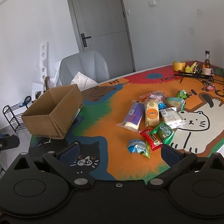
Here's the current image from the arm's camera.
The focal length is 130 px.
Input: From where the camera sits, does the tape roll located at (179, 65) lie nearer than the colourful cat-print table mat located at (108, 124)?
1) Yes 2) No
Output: 2)
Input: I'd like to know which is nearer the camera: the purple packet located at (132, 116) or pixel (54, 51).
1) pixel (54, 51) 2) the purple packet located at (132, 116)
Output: 2)
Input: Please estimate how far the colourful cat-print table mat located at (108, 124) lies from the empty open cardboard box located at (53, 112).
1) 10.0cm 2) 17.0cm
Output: 2)
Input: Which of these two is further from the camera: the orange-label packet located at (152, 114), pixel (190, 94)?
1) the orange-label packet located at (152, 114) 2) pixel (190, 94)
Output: 2)
